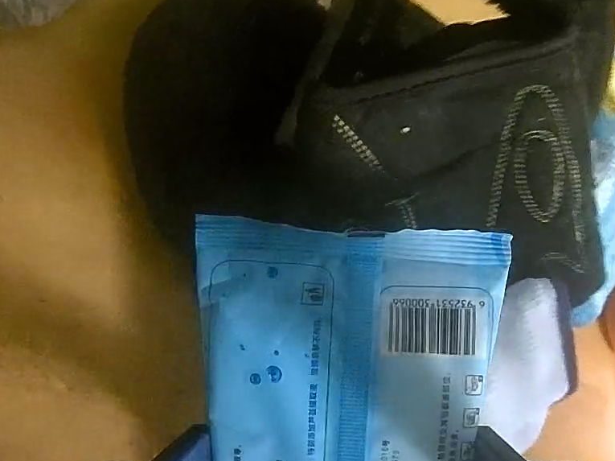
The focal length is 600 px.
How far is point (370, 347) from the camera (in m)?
0.14
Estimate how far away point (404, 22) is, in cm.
16.4
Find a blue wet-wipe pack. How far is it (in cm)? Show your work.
Pixel: (346, 393)
Edge pixels: (207, 407), (476, 423)
Apparent size = sqrt((476 - 207)^2 + (423 - 407)^2) = 269 px
Real size: about 6.6 cm
Depth = focal length * real size / apparent size = 600 * 6.6 / 269 = 14.7 cm
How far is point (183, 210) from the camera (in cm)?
17.0
